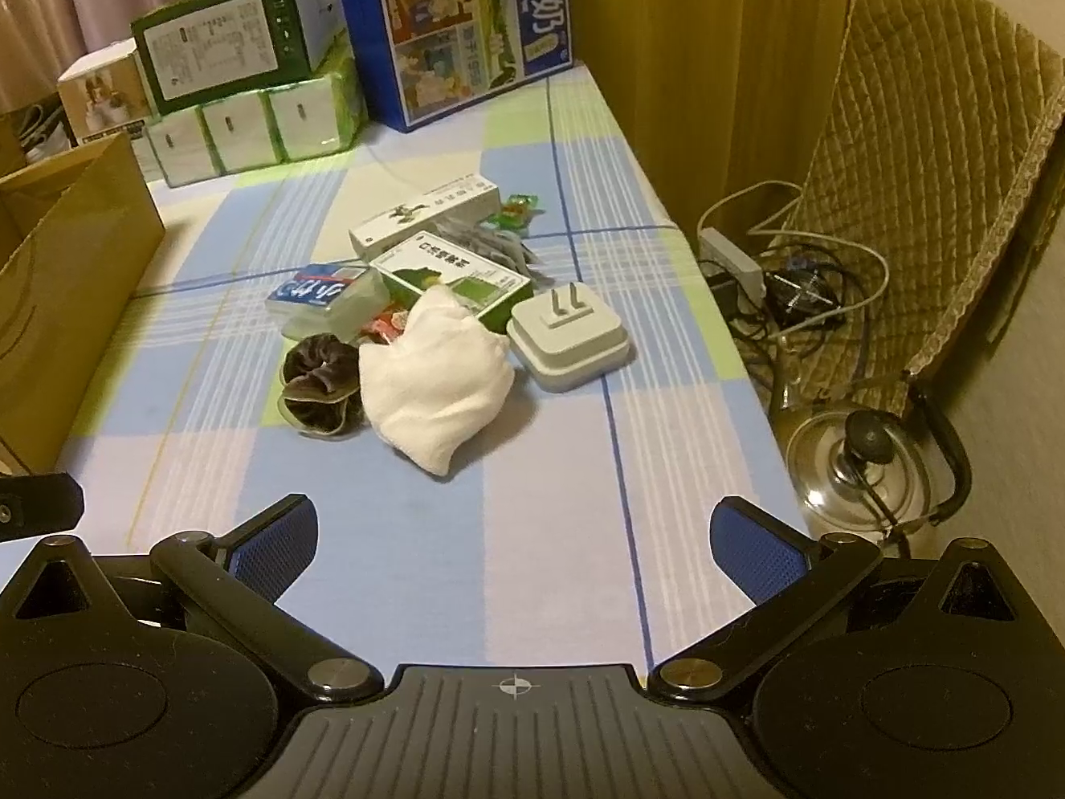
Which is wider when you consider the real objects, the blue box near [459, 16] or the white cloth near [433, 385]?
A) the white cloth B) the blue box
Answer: B)
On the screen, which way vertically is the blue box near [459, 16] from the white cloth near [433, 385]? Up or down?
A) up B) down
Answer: A)
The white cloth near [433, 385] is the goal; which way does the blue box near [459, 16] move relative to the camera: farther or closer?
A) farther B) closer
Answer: B)
